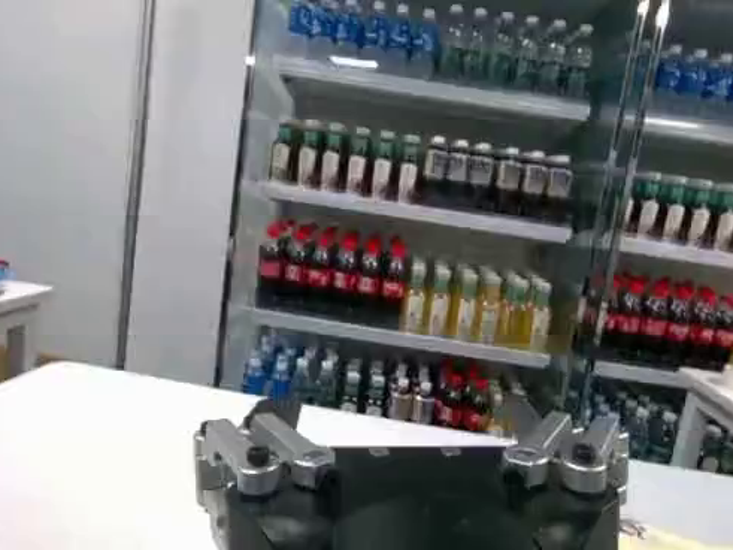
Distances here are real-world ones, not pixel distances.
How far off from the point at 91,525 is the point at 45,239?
2.010 metres

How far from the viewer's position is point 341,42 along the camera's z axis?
1.398 metres

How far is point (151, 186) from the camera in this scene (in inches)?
78.42

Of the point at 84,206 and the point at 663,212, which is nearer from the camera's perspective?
the point at 663,212

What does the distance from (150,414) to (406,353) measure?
1.102 m

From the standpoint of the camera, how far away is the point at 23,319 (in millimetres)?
1020

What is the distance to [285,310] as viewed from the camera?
1.406 m

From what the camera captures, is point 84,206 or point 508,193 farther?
point 84,206

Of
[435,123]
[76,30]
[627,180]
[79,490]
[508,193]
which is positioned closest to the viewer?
[79,490]

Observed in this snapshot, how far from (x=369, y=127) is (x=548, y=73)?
58.1cm

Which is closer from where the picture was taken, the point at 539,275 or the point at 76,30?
the point at 539,275

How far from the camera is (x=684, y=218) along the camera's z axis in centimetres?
138.3

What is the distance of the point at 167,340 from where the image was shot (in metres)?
2.049

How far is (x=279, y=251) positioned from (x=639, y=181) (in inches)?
41.00

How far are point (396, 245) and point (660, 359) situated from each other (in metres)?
0.835

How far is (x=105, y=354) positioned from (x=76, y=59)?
1.191 m

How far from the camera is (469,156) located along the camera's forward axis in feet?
4.548

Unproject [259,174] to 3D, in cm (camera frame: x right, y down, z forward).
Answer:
(-29.8, -28.0, 138.0)

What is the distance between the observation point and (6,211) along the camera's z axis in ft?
6.685

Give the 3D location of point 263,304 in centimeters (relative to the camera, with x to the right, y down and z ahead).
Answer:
(-29.6, 8.4, 142.9)

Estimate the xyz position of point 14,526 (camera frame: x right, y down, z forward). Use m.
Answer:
(-0.270, 0.193, 0.377)

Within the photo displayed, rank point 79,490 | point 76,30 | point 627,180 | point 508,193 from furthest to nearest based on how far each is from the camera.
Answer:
point 76,30, point 508,193, point 627,180, point 79,490

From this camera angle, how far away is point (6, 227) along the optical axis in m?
2.043
